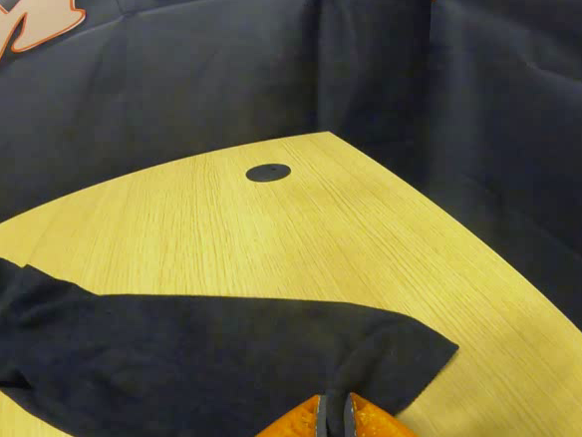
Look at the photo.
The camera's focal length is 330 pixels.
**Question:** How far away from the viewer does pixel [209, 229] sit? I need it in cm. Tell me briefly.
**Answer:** The z-distance from the camera to pixel [209, 229] is 29.7 cm.

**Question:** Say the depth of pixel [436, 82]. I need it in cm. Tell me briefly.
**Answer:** From the lens, pixel [436, 82] is about 67.8 cm away.

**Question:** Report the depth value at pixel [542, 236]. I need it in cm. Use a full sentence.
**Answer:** The estimated depth of pixel [542, 236] from the camera is 53.1 cm.

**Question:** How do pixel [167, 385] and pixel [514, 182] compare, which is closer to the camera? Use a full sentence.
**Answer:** The nearer to the camera, of pixel [167, 385] and pixel [514, 182], is pixel [167, 385].

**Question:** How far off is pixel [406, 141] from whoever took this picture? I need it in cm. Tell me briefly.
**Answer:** The camera depth at pixel [406, 141] is 72.5 cm.

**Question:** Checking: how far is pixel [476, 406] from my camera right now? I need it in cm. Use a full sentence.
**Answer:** From the viewpoint of this photo, pixel [476, 406] is 12.1 cm away.

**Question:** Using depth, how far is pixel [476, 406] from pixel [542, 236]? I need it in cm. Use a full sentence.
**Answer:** A string stretched from pixel [476, 406] to pixel [542, 236] would measure 59.0 cm.

